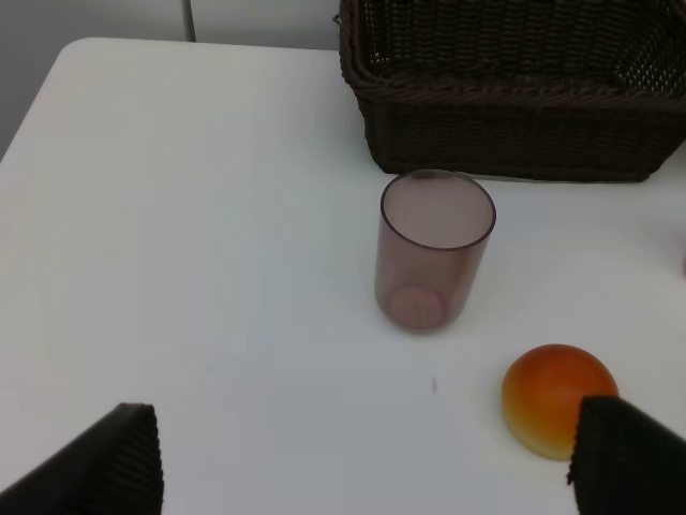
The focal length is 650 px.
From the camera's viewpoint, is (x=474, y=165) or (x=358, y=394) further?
(x=474, y=165)

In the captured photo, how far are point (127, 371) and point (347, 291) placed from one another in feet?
0.529

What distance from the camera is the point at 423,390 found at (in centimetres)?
43.0

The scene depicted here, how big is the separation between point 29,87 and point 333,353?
0.546 metres

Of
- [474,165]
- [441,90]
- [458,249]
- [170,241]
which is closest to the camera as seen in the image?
[458,249]

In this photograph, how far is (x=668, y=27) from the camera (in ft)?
1.860

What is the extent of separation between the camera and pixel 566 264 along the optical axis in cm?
50.7

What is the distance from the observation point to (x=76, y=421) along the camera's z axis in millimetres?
406

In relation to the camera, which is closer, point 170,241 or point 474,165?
point 170,241

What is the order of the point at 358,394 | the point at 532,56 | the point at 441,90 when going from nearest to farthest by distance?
1. the point at 358,394
2. the point at 441,90
3. the point at 532,56

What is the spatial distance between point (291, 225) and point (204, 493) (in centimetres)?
21.7

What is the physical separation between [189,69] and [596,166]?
39.4cm

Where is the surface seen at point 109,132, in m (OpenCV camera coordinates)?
(-0.206, -0.108, 0.583)

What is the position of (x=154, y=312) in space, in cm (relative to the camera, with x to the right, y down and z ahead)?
(-13.1, 4.1, 46.0)

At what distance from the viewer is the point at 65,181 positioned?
1.774 feet

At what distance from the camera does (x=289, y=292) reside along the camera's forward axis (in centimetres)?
47.7

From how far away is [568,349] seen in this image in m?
0.409

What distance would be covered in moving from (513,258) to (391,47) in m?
0.254

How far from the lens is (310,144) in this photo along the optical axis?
23.07 inches

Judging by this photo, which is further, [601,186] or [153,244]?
[601,186]

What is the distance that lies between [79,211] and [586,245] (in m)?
0.402

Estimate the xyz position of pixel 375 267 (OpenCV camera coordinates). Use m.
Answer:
(0.023, 0.009, 0.447)

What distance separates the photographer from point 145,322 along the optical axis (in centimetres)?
45.5
